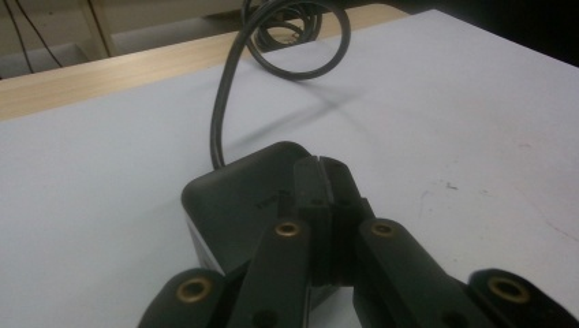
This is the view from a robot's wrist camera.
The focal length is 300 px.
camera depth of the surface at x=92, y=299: 14 cm
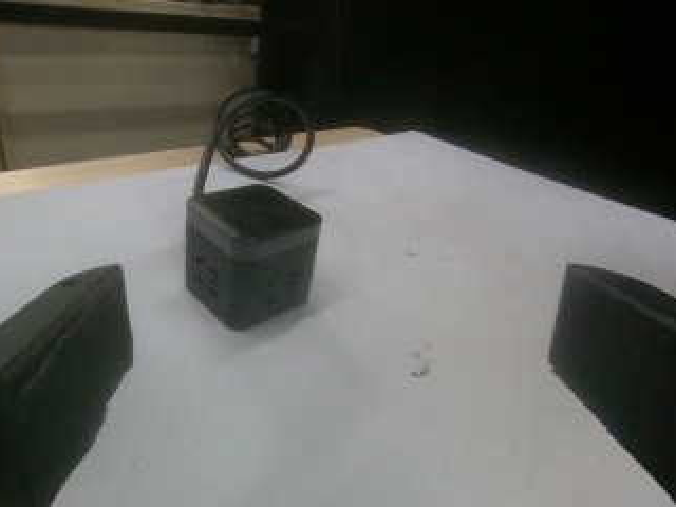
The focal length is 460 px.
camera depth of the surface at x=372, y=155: 56 cm
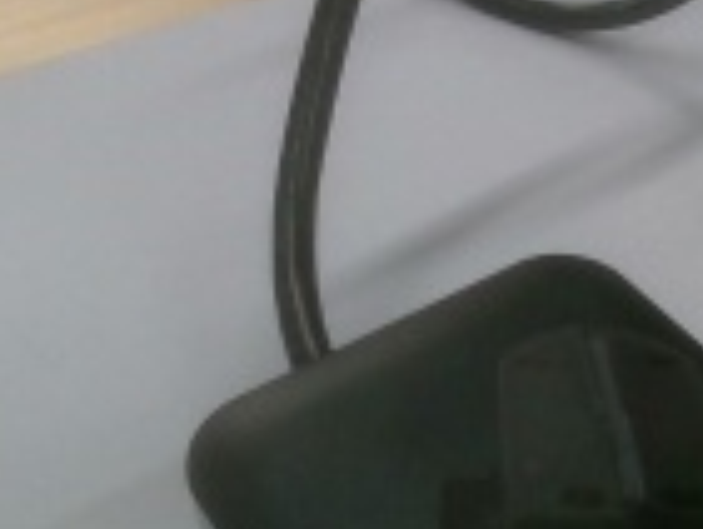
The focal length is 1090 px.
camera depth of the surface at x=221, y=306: 21 cm
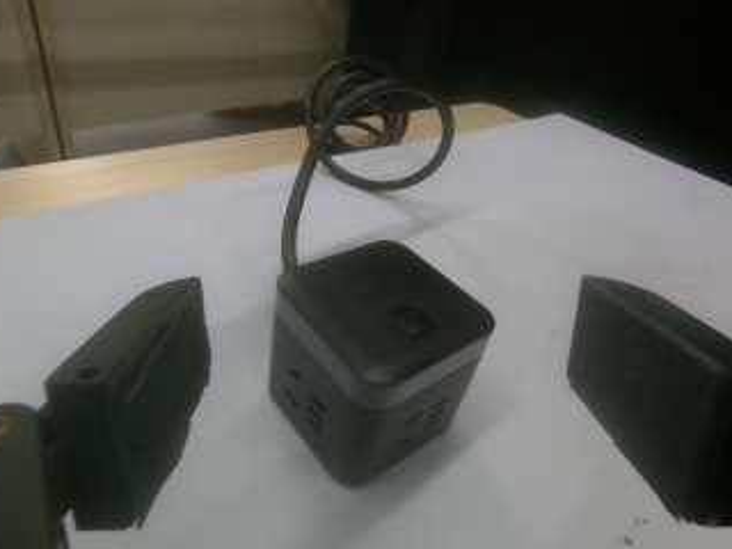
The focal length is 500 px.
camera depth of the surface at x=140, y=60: 129 cm
